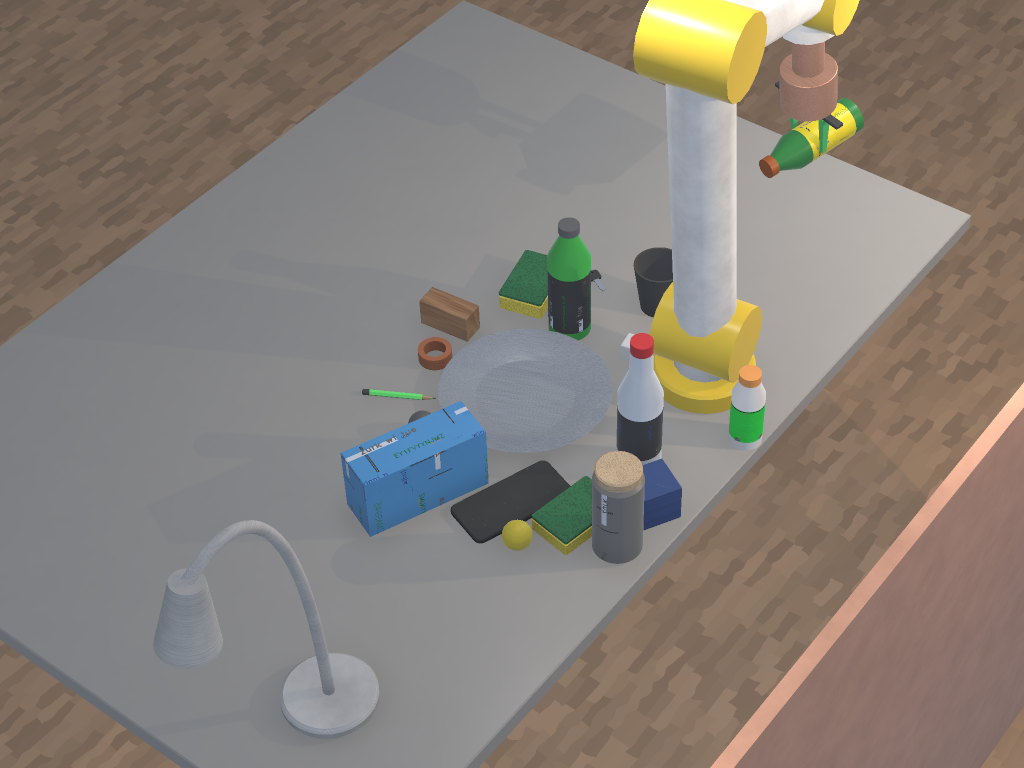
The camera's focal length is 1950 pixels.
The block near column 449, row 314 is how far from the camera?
Roughly 2.78 m
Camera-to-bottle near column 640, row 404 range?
Roughly 2.50 m
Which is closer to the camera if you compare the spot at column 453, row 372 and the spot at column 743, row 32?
The spot at column 743, row 32
